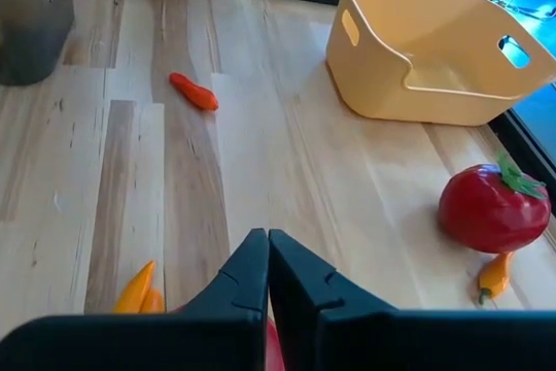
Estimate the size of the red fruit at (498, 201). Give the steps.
True span: about 6.5 cm
Opposite edges: (468, 245), (520, 171)
Apparent span = sqrt((520 - 468)^2 + (245 - 171)^2) = 90 px
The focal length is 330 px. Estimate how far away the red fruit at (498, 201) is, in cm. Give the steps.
Depth = focal length * true span / apparent span = 330 * 6.5 / 90 = 23.8 cm
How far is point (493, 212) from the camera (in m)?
0.231
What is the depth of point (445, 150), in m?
0.336
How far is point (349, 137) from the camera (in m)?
0.316
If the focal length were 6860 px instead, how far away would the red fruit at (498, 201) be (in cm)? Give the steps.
Depth = focal length * true span / apparent span = 6860 * 6.5 / 90 = 495.4 cm
